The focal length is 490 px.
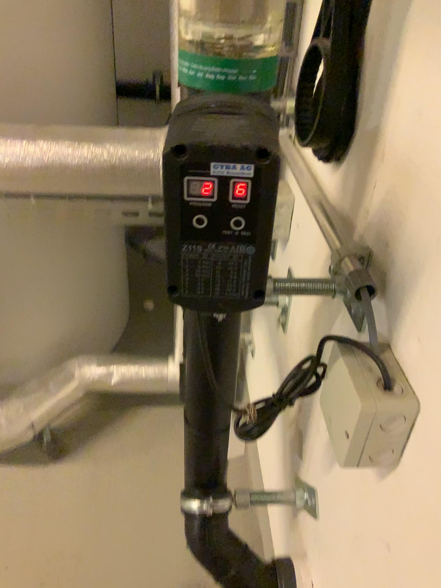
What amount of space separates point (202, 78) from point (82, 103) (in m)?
0.90

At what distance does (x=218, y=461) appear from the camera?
2.08 feet

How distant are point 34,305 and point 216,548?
2.60ft

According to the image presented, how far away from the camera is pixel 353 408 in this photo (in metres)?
0.39

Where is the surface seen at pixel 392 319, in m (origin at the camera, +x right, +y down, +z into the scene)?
(0.15, 0.03, 0.42)

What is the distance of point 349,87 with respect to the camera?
52 cm

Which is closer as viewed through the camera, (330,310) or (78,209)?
(330,310)

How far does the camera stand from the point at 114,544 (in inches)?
42.4

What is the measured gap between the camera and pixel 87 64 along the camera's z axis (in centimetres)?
114

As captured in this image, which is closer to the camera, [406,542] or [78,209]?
[406,542]

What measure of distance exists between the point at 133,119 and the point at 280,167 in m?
1.08

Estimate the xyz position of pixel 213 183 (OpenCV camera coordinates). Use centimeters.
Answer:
(0, -6, 30)

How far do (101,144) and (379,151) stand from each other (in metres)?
0.47

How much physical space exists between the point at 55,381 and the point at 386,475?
3.22 feet

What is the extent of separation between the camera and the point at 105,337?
156 centimetres

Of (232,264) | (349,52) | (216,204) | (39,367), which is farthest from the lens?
(39,367)

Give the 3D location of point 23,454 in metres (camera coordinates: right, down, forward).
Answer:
(-0.50, 0.43, 1.25)

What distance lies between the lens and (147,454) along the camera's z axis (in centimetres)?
128

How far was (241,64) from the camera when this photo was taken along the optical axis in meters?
0.38

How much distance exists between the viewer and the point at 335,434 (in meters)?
0.42

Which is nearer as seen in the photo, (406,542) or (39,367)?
(406,542)

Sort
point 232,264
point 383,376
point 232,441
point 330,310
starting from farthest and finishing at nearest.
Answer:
point 232,441
point 330,310
point 383,376
point 232,264

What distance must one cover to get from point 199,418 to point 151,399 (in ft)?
2.78
